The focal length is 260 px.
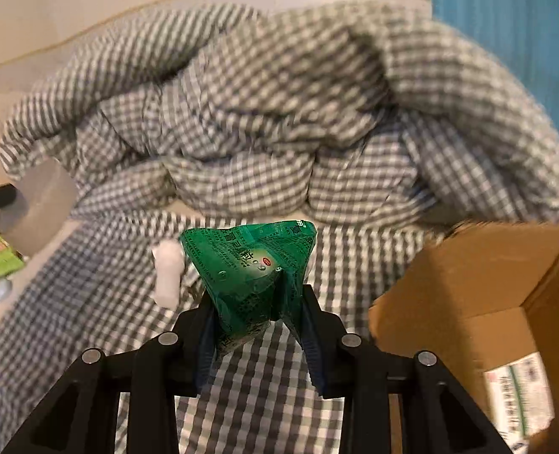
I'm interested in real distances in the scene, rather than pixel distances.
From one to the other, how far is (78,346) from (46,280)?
0.168 meters

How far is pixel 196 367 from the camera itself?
0.067 m

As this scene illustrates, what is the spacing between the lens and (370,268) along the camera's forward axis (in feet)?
1.136

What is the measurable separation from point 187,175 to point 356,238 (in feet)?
0.963

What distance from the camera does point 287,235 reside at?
0.124m

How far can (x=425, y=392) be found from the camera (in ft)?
0.168

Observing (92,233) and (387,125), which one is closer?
(387,125)

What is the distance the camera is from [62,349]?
0.233 meters

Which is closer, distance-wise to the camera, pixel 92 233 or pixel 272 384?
pixel 272 384

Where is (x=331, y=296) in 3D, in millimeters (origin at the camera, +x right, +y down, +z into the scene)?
(67, 88, 318)

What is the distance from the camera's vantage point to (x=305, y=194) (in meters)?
0.422

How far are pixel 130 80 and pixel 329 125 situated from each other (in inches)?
13.95

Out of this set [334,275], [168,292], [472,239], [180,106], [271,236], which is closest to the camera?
[271,236]

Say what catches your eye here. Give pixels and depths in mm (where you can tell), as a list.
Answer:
- white tube (167, 277): 319 mm
- crumpled green packet (251, 265): 106 mm
- cardboard box (493, 277)

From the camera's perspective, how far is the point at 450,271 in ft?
0.499

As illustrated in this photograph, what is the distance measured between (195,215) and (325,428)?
0.398 meters

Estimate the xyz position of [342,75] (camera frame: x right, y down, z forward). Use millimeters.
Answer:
(82, -190, 284)

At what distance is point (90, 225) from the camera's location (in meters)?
0.422
